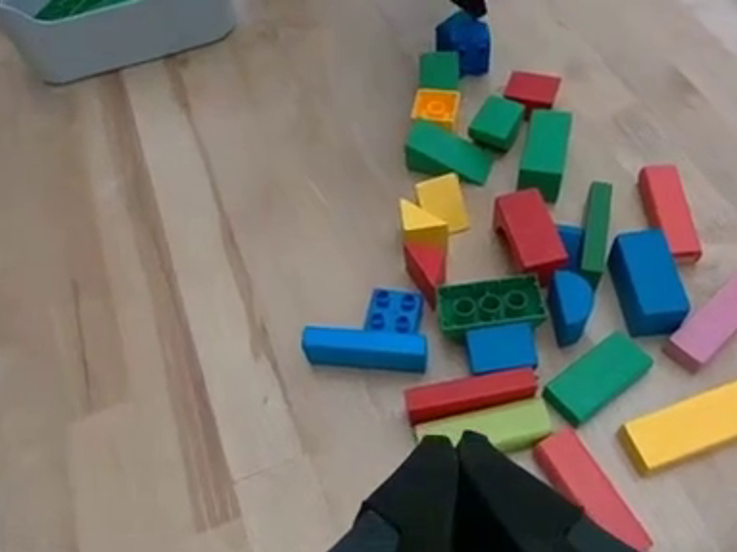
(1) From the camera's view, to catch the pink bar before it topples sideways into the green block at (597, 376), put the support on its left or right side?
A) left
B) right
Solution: A) left
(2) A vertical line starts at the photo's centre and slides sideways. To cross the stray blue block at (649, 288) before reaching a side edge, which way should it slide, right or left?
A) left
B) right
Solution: B) right
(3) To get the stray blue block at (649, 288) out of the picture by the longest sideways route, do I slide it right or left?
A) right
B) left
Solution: B) left
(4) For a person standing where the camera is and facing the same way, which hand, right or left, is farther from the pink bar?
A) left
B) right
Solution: A) left
